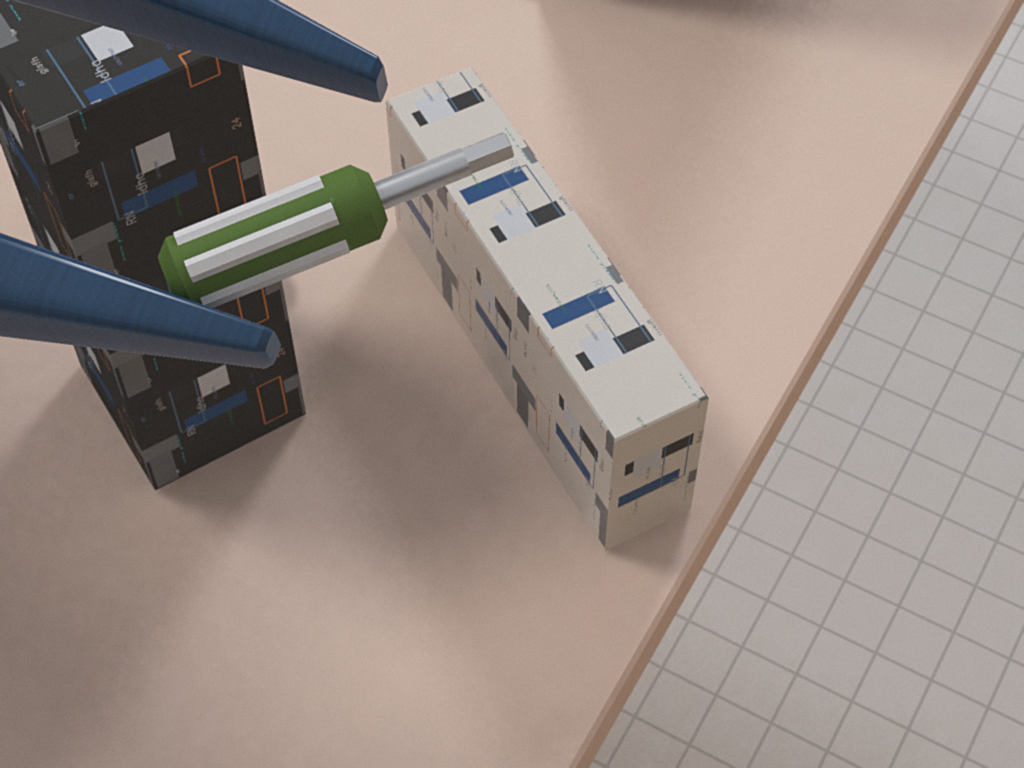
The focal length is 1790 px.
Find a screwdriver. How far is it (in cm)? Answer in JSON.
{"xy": [305, 225], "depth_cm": 36.7}
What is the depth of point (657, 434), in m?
0.633
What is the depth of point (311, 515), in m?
0.697
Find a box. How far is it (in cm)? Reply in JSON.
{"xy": [113, 198], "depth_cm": 56.7}
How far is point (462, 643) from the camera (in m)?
0.666
